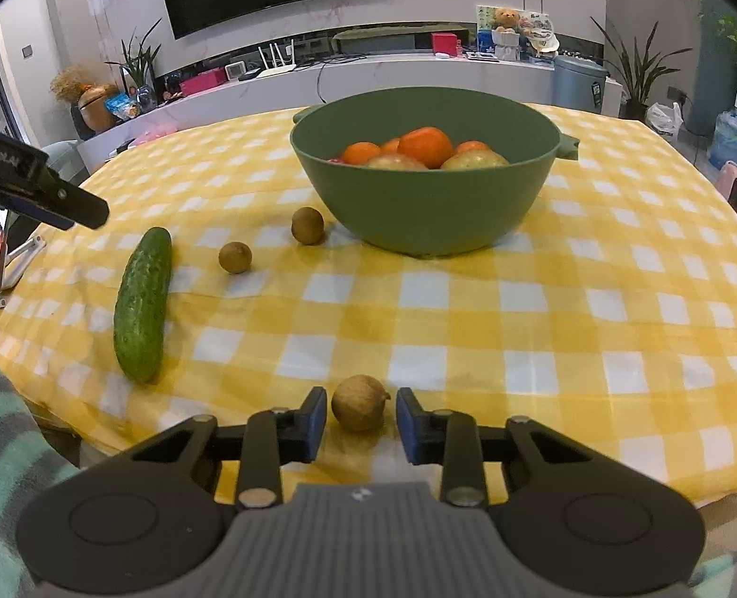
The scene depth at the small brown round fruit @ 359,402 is 6.1 inches.
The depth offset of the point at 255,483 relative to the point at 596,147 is -12.3 inches.
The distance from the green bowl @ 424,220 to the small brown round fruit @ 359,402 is 4.3 inches.
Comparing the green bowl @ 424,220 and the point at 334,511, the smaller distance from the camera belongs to the point at 334,511.
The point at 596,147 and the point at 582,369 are 14.5 inches apart.
